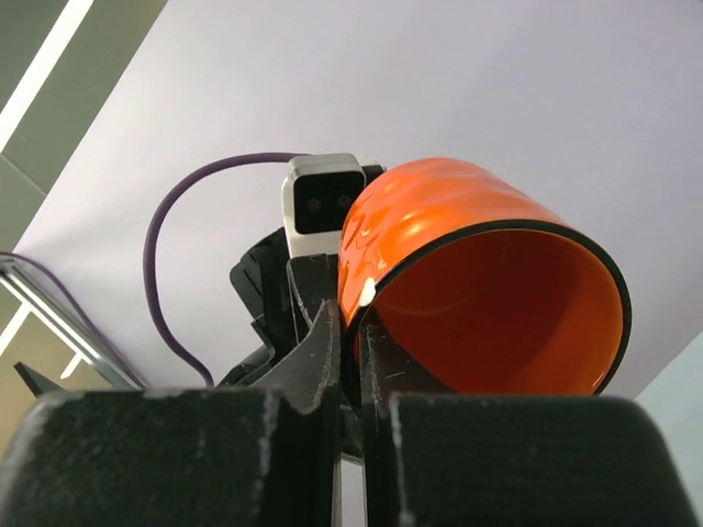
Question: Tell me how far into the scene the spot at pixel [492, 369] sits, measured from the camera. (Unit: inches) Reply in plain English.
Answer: The z-distance from the camera to the spot at pixel [492, 369] is 6.5 in.

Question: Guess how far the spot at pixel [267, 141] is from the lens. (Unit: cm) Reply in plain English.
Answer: Looking through the camera, the spot at pixel [267, 141] is about 70.2 cm away.

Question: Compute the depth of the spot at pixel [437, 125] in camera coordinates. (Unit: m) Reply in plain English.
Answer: The z-distance from the camera to the spot at pixel [437, 125] is 0.656 m.

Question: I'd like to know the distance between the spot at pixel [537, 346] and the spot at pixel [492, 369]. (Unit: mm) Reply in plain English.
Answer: The distance separating the spot at pixel [537, 346] and the spot at pixel [492, 369] is roughly 19 mm.

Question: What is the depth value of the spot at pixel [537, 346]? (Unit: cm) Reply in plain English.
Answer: The camera sees the spot at pixel [537, 346] at a depth of 15.8 cm.

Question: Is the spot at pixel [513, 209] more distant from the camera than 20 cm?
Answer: No.

